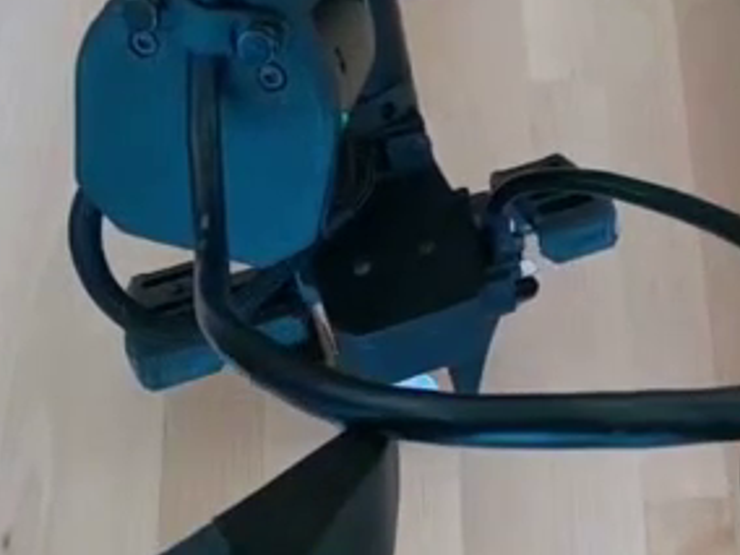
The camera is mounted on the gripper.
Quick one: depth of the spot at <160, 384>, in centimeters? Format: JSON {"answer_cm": 29.8}
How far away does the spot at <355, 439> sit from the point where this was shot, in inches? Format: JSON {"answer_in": 3.8}
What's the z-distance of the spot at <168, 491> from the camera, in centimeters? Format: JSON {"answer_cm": 40.4}
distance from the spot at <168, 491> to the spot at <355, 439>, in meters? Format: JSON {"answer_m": 0.331}
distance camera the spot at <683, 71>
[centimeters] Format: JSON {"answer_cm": 49.3}
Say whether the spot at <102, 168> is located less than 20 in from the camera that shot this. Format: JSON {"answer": true}
